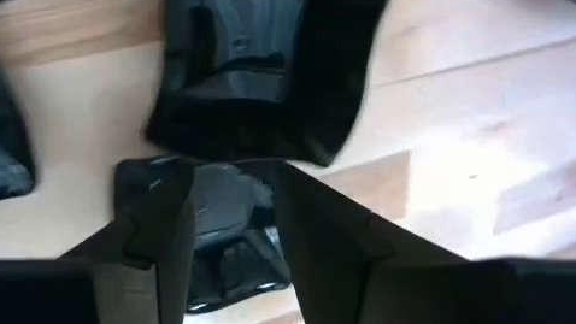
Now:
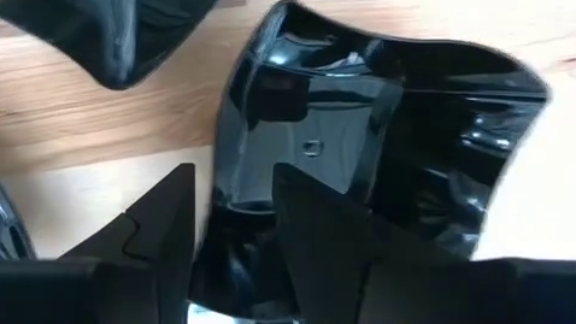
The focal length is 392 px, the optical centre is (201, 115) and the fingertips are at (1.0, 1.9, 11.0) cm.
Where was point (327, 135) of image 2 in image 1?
[251, 30]
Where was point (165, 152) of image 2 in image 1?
[125, 48]
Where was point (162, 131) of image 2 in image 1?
[119, 30]
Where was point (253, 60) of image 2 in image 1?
out of view
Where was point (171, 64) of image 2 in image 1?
out of view
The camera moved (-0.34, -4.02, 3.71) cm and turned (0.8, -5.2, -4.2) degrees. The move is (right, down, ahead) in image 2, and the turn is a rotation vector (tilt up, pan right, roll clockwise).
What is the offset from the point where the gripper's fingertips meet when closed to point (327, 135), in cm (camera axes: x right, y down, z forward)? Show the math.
In image 1: (251, 30)
Lens distortion: small
Corrected for the turn = (251, 30) rotated by (-0.8, 5.2, 4.2) degrees = (293, 40)
Disparity in y = 40 - 135 = -95 px
Pixels from centre = 40 - 115 = -75 px
Depth = (focal length × move down - pixels from centre × move ahead) / disparity = (392 × (-4.02) - (-75) × 3.71) / (-95) = (-1575.84 - (-278.25)) / (-95) = -1297.59 / (-95) = 13.7 cm
Right of the camera = (x - centre x) × depth / focal length = (327 - 201) × 13.7 / 392 = 4.4 cm
Down from the camera = (y - centre y) × depth / focal length = (135 - 115) × 13.7 / 392 = 0.7 cm
From the fingertips = (right, down, depth) - fingertips = (4.4, 0.7, 13.7) - (1.0, 1.9, 11.0) = (3.4, -1.2, 2.7) cm
Between the fingers? no
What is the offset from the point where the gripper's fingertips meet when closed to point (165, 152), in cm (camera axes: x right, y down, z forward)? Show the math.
In image 1: (125, 48)
Lens distortion: small
Corrected for the turn = (125, 48) rotated by (-0.8, 5.2, 4.2) degrees = (166, 50)
Disparity in y = 50 - 152 = -102 px
Pixels from centre = 50 - 115 = -65 px
Depth = (focal length × move down - pixels from centre × move ahead) / disparity = (392 × (-4.02) - (-65) × 3.71) / (-102) = (-1575.84 - (-241.15)) / (-102) = -1334.69 / (-102) = 13.1 cm
Right of the camera = (x - centre x) × depth / focal length = (165 - 201) × 13.1 / 392 = -1.2 cm
Down from the camera = (y - centre y) × depth / focal length = (152 - 115) × 13.1 / 392 = 1.2 cm
From the fingertips = (right, down, depth) - fingertips = (-1.2, 1.2, 13.1) - (1.0, 1.9, 11.0) = (-2.2, -0.7, 2.1) cm
Between the fingers? no
